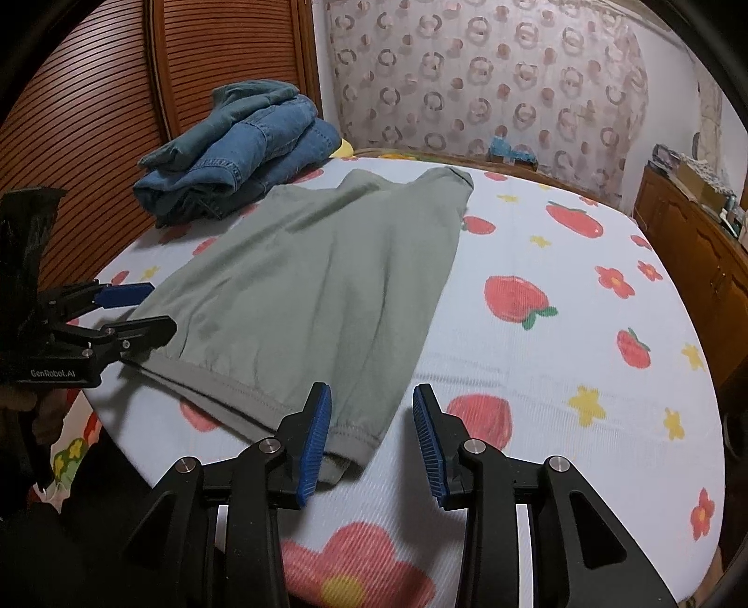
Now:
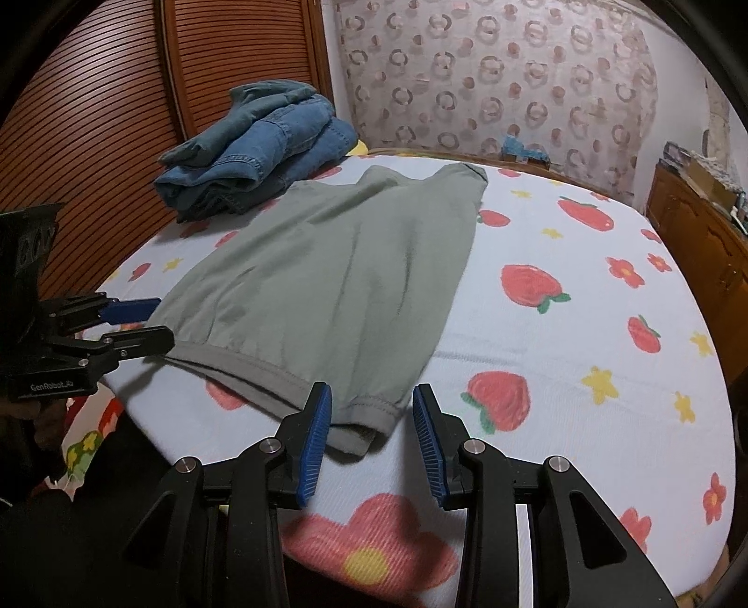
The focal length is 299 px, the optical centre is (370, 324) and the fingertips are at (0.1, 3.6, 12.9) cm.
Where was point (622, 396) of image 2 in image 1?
[609, 416]
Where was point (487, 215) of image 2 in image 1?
[472, 222]
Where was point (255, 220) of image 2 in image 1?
[233, 227]
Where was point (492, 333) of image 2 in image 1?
[474, 352]
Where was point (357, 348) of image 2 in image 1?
[333, 368]
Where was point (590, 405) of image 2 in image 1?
[576, 428]
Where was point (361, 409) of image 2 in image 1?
[335, 437]
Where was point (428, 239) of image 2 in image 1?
[410, 248]
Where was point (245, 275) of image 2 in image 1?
[220, 287]
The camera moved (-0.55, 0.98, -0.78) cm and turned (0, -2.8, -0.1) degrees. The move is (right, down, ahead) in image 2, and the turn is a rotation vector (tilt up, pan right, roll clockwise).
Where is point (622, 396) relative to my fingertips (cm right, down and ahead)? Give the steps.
In image 1: (609, 416)
Lens distortion: too large to triangulate
Depth by eye ≈ 11.5 cm
Right of the camera ≈ 13.6 cm
Down from the camera ≈ 3.9 cm
Offset = (right, down, depth) − fingertips = (13.6, 3.9, 11.5) − (0.1, 3.6, 12.9) = (13.5, 0.3, -1.4) cm
Between the fingers? no
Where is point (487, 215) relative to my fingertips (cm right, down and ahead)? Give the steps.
In image 1: (472, 222)
Lens distortion: too large to triangulate
Depth by eye ≈ 24.8 cm
Right of the camera ≈ 10.9 cm
Down from the camera ≈ -10.0 cm
Offset = (right, down, depth) − fingertips = (10.9, -10.0, 24.8) − (0.1, 3.6, 12.9) = (10.8, -13.6, 11.9) cm
Between the fingers? no
